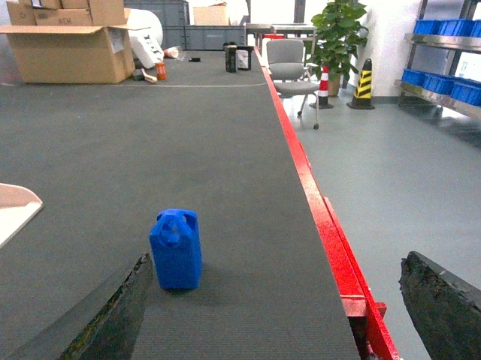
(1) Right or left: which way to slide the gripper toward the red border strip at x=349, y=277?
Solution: Should be right.
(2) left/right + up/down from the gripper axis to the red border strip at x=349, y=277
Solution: Move the gripper 11.9cm to the right and 22.2cm down.
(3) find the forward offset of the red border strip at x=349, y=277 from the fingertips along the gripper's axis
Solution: The red border strip at x=349, y=277: 19.6cm.
